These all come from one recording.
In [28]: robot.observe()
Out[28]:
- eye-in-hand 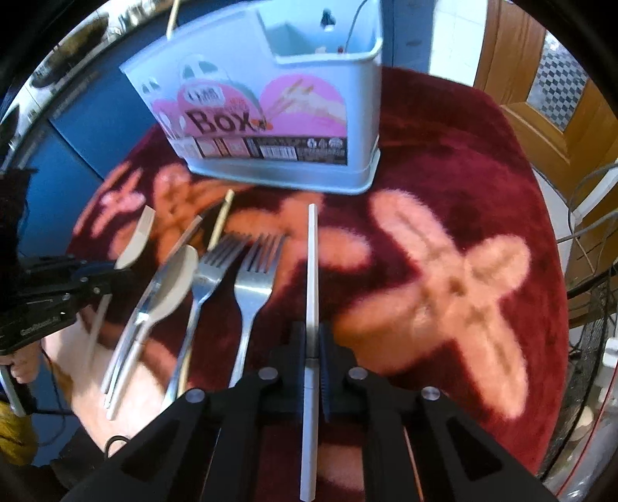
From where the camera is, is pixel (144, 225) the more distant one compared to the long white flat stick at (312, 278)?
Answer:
Yes
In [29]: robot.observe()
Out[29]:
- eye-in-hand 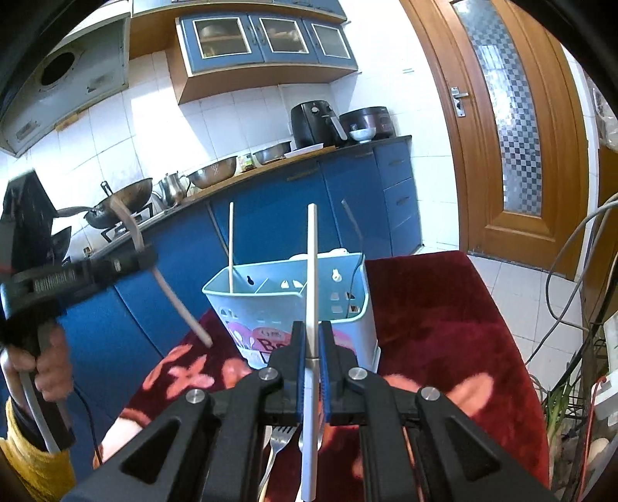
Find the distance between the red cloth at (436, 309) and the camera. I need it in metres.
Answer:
0.319
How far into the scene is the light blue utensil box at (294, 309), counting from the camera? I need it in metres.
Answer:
0.218
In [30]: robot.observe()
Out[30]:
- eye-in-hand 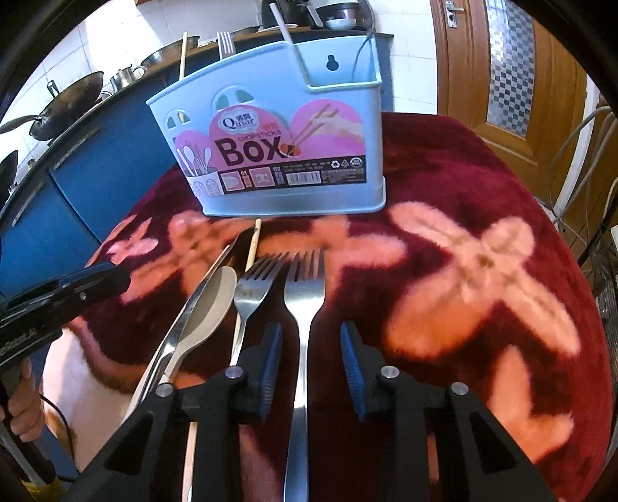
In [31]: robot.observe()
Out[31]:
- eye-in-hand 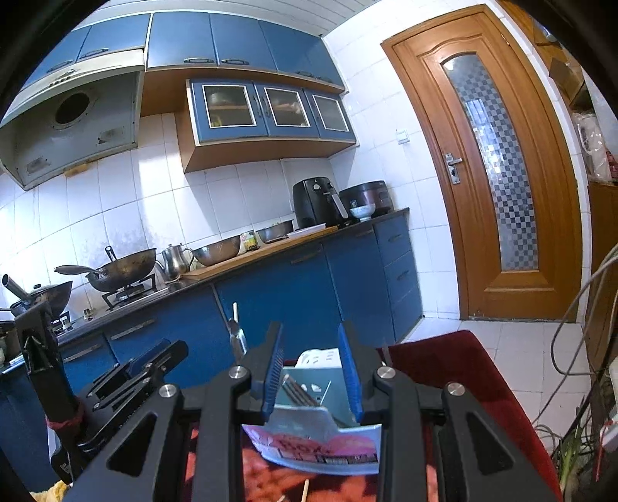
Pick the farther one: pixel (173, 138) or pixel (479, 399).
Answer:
pixel (173, 138)
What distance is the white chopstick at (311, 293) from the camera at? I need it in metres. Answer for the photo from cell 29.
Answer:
0.136
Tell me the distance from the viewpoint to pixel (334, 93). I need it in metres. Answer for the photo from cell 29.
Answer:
1.437
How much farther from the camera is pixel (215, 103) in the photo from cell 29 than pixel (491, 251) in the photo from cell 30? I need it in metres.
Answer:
0.854
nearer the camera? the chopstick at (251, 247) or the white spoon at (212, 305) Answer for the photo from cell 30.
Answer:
white spoon
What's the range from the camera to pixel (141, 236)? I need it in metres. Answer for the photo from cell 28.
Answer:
0.165
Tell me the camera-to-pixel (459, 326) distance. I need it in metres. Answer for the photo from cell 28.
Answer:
0.117
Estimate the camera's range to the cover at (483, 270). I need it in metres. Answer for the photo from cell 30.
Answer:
0.127
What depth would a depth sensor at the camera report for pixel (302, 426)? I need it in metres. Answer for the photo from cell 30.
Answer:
0.093
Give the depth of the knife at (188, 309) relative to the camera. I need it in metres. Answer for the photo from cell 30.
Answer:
0.136
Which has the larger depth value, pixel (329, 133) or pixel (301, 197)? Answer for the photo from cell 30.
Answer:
pixel (301, 197)
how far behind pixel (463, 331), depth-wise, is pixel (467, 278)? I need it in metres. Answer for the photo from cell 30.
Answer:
0.022
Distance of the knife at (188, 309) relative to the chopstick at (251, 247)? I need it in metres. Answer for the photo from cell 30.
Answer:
0.064
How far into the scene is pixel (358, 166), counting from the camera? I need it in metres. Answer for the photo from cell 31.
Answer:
1.590
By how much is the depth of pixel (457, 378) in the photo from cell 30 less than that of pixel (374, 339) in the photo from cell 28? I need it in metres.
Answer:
0.031
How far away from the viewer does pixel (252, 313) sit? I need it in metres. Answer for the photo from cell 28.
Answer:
0.135
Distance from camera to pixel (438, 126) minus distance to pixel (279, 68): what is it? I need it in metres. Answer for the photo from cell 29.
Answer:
0.158
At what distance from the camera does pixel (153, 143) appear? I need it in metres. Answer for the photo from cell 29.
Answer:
0.862
